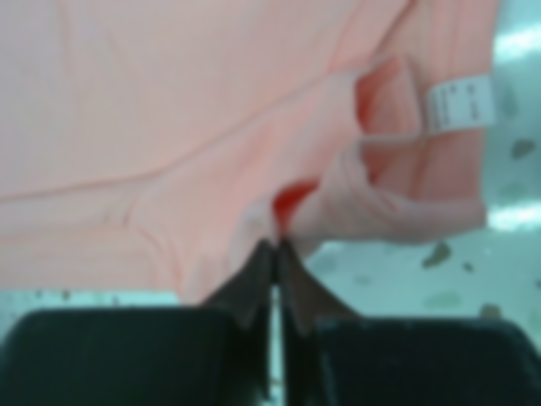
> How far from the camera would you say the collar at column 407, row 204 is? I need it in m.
0.138 m.
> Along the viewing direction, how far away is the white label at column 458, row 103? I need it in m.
0.168 m.
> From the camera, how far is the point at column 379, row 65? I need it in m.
0.177 m.
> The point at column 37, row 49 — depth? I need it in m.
0.289 m.
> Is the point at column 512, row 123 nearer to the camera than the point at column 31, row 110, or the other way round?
The point at column 512, row 123.
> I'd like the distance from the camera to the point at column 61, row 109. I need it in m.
0.296 m.
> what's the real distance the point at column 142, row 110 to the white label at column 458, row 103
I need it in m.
0.207 m.
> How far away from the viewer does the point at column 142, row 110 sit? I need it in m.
0.261 m.
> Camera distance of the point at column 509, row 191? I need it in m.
0.176 m.
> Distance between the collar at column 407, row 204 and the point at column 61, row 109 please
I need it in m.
0.287 m.
